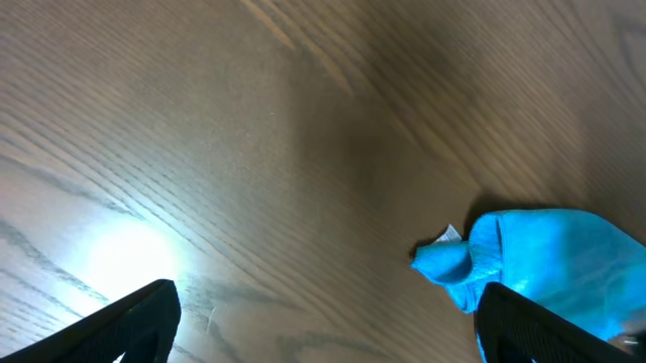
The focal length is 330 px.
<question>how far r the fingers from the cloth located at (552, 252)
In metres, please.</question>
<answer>roughly 0.343 metres</answer>
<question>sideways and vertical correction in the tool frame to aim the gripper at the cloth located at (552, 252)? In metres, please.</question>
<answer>right 0.237 metres, down 0.143 metres</answer>
